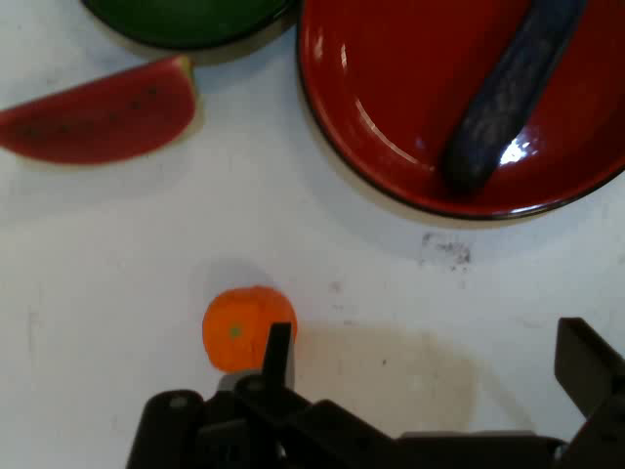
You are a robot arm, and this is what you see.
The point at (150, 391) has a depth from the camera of 44 cm.
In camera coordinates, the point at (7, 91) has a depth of 48 cm.
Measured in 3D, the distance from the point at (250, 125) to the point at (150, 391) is 21 cm.
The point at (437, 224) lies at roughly 41 cm from the camera.
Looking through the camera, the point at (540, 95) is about 38 cm away.
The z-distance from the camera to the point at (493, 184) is 39 cm.
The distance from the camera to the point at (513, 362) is 39 cm.
